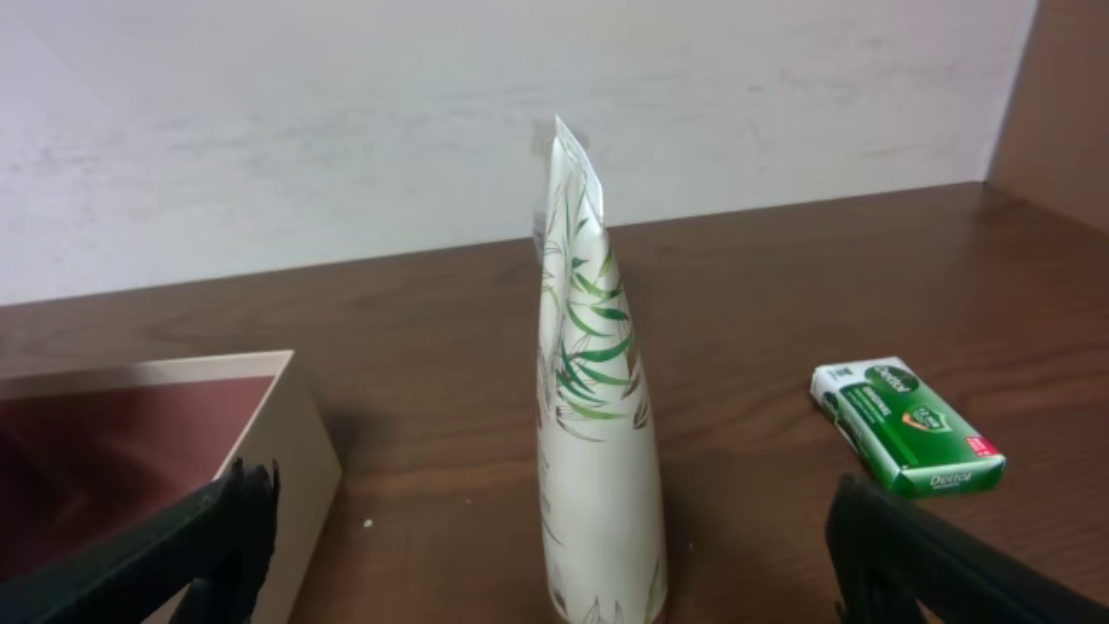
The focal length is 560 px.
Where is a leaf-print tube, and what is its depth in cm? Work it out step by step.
Pixel: (598, 458)
Opposite edges: (539, 375), (641, 369)
Span in the image = sqrt((641 - 539)^2 + (375 - 369)^2) = 102 px
Actual span ≈ 3.2 cm
Depth = focal length * actual span / span in the image = 560 * 3.2 / 102 = 17.6 cm
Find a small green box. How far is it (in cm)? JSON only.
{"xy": [926, 453], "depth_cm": 27.4}
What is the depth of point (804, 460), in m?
0.312
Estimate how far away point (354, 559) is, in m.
0.286
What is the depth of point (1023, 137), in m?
0.563
